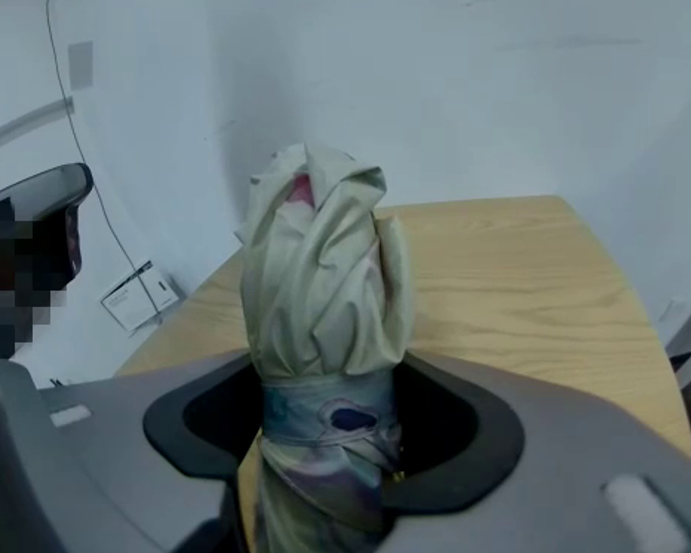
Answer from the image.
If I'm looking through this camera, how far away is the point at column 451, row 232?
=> ~29.1 centimeters.
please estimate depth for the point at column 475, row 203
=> ~33.0 centimeters.
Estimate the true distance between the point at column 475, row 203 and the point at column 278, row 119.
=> ~39.7 centimeters.
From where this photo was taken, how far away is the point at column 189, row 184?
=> ~56.1 centimeters.
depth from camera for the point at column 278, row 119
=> ~35.8 centimeters.
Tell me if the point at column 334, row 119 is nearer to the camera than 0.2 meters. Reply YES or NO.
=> NO.
